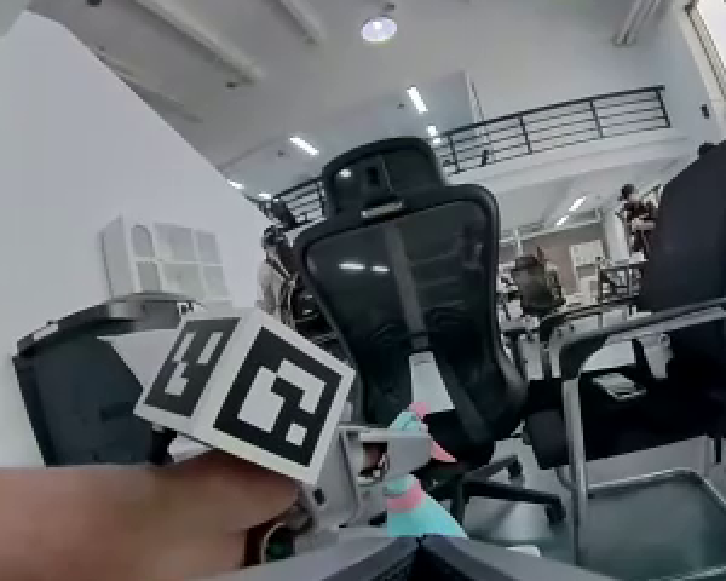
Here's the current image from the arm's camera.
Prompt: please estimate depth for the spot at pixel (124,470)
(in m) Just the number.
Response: 0.160

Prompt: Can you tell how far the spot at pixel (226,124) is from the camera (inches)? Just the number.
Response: 261.9

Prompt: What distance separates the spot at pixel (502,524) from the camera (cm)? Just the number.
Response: 94.9

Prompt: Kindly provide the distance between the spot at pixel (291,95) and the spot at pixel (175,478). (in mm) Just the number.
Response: 7144

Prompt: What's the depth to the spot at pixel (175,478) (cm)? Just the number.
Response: 15.9

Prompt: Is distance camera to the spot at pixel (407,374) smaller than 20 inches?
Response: no

